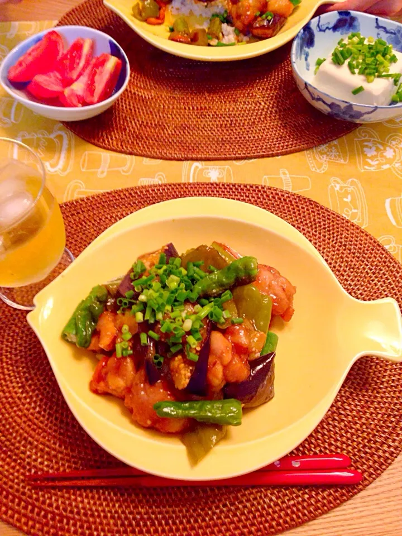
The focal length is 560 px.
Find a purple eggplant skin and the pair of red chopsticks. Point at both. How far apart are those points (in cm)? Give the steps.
Purple eggplant skin: at (201, 368), depth ≈ 35.1 cm
Pair of red chopsticks: at (261, 476), depth ≈ 37.1 cm
Gap in the image plane ≈ 8.5 cm
Depth gap = 37.1 - 35.1 = 2.0 cm
Straight-line distance = √(gap in the image plane² + depth gap²) = √(8.5² + 2.0²) = 8.7 cm
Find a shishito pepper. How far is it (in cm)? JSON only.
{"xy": [202, 410], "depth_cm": 34.9}
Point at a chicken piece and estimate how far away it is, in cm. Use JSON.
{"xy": [147, 402], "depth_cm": 35.5}
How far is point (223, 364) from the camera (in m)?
0.36
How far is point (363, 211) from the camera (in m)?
0.50
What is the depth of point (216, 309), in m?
0.37
